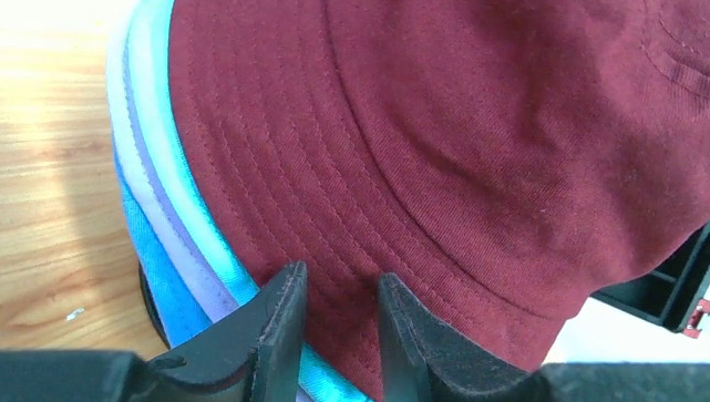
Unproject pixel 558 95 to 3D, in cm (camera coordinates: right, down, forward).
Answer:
(5.2, -2.7, 12.5)

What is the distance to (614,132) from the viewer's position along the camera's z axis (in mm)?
125

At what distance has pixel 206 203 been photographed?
15.2cm

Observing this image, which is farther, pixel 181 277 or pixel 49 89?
pixel 49 89

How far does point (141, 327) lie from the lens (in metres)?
0.250

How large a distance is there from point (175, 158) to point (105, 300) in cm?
13.6

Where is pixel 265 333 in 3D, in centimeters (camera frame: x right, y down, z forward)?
(-1.7, 2.5, 9.0)

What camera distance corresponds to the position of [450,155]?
5.30 inches

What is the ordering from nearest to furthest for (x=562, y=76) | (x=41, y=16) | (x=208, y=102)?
(x=562, y=76)
(x=208, y=102)
(x=41, y=16)

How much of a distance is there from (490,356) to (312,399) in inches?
3.12

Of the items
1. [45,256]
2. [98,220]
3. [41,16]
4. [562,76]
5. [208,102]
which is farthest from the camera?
[41,16]

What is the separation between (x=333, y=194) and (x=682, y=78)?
10.0cm

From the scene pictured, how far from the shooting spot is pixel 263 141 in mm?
152

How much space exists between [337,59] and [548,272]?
0.090 meters

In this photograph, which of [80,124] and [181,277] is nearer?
[181,277]

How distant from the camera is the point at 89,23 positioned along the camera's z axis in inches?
12.18

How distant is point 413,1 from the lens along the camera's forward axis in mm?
136

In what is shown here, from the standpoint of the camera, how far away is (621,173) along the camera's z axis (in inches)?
5.13

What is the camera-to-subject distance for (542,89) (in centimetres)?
12.6

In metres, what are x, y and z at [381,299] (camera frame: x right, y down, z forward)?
(0.007, 0.026, 0.124)

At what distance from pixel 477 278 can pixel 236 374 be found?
9.0cm

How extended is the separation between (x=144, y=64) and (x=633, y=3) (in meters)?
0.140
